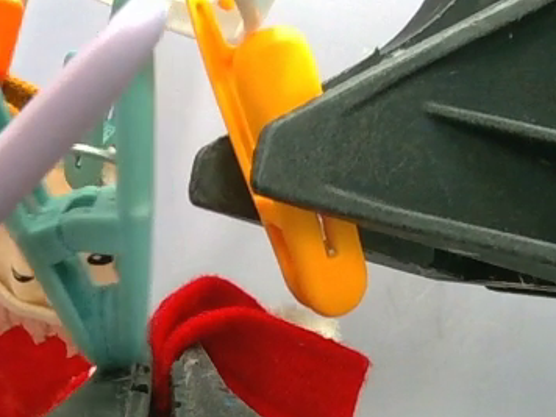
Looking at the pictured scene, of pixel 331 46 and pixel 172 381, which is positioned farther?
pixel 331 46

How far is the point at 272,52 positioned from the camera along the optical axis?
12.6 centimetres

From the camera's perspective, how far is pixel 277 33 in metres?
0.127

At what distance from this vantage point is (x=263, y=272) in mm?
666

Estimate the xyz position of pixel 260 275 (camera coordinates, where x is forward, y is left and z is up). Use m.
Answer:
(0.668, 0.020, -0.066)

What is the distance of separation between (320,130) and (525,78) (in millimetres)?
45

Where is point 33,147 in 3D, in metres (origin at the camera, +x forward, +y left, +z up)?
(0.080, 0.030, 0.008)

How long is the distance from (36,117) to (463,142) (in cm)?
8.2

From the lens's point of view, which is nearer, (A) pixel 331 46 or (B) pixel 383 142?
(B) pixel 383 142

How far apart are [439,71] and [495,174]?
0.073ft

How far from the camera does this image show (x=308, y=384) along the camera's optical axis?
0.139 m

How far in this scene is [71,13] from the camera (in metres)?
0.647

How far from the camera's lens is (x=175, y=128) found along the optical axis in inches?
25.49

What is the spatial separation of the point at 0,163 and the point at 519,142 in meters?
0.098

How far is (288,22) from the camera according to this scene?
2.011 ft

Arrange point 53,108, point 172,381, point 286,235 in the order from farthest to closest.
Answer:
1. point 286,235
2. point 172,381
3. point 53,108

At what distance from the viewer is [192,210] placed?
2.179 feet

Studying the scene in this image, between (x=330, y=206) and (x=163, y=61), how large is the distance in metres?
0.545

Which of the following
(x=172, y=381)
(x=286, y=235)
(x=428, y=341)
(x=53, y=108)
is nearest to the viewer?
(x=53, y=108)

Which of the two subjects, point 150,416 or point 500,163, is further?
point 500,163

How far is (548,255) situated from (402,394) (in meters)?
0.576

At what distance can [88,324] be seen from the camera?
106mm

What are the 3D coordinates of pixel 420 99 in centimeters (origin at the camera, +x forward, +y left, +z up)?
(13.0, -2.5, 2.0)
